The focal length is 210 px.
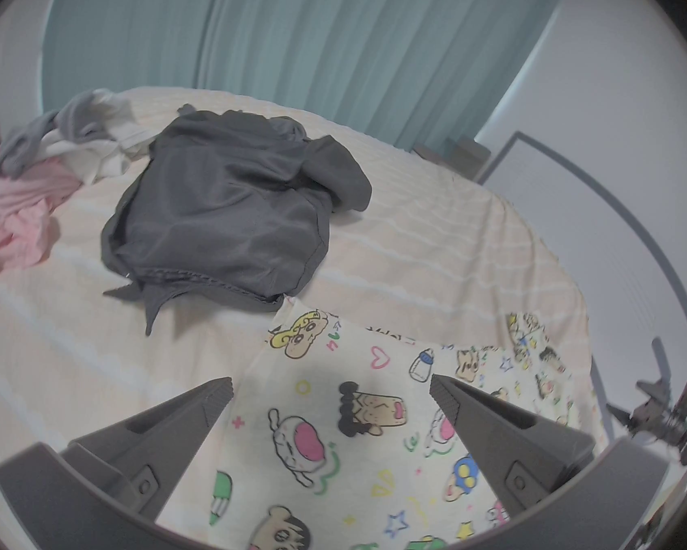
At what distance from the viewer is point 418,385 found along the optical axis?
0.596 ft

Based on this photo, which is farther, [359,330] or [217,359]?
[359,330]

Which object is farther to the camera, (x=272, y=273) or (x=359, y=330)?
(x=359, y=330)

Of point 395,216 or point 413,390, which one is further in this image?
point 395,216

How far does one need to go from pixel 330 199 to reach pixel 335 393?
20.0cm

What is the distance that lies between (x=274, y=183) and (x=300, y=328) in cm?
13.3

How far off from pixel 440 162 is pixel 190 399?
1.457 meters

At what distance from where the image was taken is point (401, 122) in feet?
3.637

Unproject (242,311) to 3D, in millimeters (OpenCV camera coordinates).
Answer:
(-86, 31, 166)

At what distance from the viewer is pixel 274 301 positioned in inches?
5.57

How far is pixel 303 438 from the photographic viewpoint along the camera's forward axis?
4.84 inches

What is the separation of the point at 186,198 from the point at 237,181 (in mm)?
43

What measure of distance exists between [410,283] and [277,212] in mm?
197

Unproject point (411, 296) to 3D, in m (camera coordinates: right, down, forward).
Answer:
(0.088, 0.027, 0.264)

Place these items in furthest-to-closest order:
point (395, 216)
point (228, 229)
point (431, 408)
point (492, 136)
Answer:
1. point (492, 136)
2. point (395, 216)
3. point (431, 408)
4. point (228, 229)

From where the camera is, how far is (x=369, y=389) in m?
0.164

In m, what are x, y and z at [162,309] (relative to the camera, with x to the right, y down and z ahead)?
(-0.149, 0.028, 0.136)

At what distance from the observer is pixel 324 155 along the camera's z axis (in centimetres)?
22.2

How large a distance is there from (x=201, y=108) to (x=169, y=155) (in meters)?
0.585

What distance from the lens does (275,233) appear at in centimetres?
14.5

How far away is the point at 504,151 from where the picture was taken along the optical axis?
3.073 feet

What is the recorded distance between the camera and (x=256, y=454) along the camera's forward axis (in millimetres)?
104

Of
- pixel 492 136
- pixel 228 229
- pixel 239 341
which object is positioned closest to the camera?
pixel 228 229
